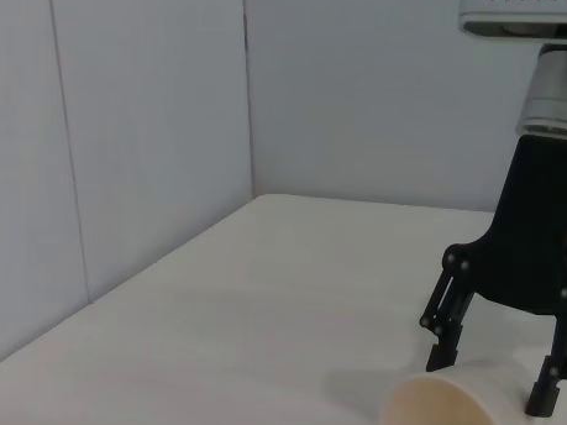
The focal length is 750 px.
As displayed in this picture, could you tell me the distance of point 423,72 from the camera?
0.883m

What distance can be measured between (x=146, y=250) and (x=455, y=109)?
393 millimetres

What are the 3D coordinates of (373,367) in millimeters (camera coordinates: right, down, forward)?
(66, 114, 548)

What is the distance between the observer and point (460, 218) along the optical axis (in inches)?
35.04

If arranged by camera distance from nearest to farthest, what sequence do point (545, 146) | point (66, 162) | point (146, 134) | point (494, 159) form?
point (545, 146) → point (66, 162) → point (146, 134) → point (494, 159)

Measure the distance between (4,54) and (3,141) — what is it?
0.062 metres

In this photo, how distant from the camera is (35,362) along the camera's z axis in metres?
0.556

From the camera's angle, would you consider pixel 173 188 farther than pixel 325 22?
No

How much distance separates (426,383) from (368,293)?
0.886ft

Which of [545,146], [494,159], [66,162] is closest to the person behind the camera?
[545,146]

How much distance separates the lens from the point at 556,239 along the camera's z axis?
387 millimetres

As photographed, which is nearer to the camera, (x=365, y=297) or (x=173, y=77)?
(x=365, y=297)

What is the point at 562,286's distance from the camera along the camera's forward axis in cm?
38.3

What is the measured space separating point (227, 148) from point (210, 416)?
484mm

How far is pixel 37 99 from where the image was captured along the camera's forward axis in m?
0.583

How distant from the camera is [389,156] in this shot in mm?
929

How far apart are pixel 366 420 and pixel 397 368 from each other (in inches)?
2.91

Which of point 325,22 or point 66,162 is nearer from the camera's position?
point 66,162

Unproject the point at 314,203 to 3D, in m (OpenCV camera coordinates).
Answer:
(0.039, -0.012, 0.957)

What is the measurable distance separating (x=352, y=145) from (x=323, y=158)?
0.043 m

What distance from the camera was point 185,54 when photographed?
800 mm

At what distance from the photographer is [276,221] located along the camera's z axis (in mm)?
885

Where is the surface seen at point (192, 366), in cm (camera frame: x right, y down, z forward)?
(-6.7, 11.4, 55.0)
